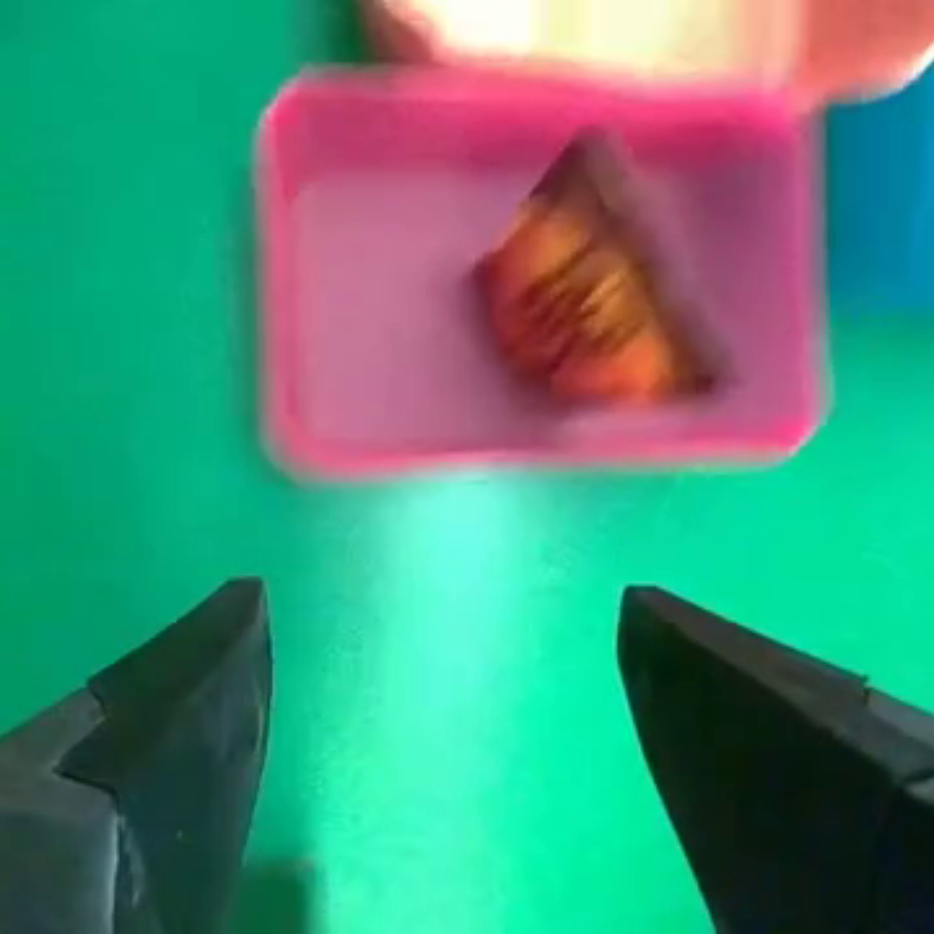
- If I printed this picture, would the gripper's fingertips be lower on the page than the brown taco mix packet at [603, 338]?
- Yep.
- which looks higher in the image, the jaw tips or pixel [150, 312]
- Pixel [150, 312] is higher in the image.
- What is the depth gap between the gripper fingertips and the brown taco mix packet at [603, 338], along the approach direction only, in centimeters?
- Around 17.3 cm to go.
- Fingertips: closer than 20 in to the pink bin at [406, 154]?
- Yep.
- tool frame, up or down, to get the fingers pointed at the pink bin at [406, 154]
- It's up in the gripper's frame.
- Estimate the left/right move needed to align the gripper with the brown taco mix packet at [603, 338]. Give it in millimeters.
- Roughly 63 mm to the right.
